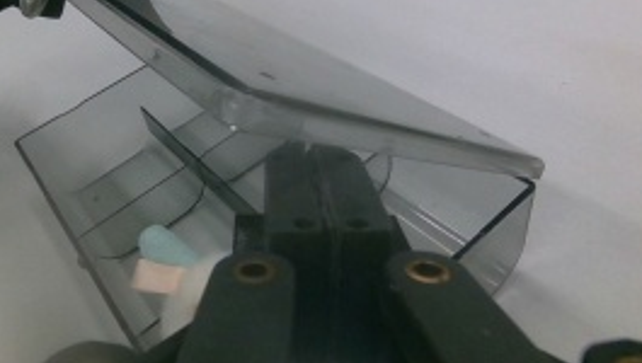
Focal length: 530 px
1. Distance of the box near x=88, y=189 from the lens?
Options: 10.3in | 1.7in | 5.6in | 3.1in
10.3in
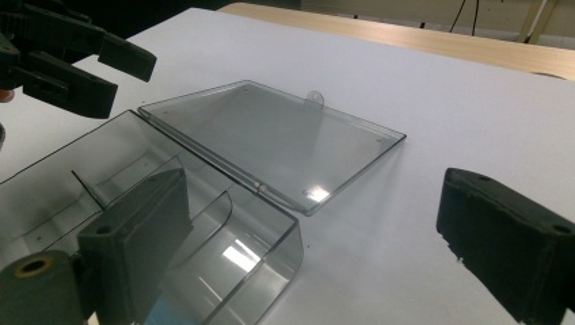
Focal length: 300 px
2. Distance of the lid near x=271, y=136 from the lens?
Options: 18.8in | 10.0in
10.0in
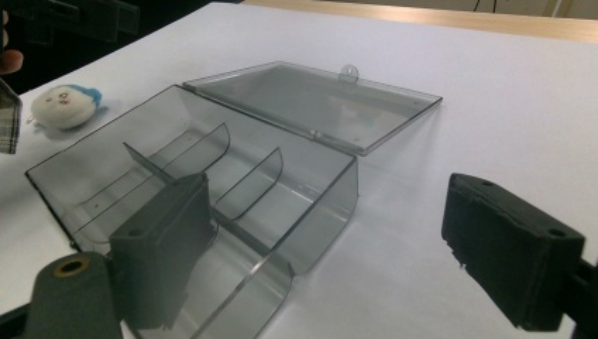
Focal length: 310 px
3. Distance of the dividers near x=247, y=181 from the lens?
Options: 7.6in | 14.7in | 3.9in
7.6in
